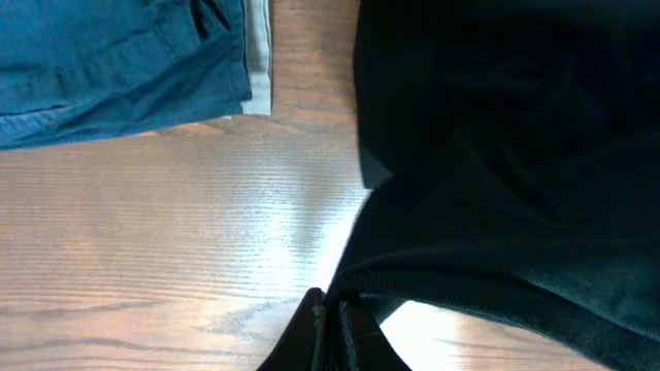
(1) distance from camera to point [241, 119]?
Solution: 30.3 cm
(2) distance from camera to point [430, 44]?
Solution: 27.9 cm
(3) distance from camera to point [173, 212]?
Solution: 33.0 cm
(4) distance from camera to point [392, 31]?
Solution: 27.7 cm
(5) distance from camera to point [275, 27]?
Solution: 28.0 cm
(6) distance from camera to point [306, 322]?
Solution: 7.2 cm
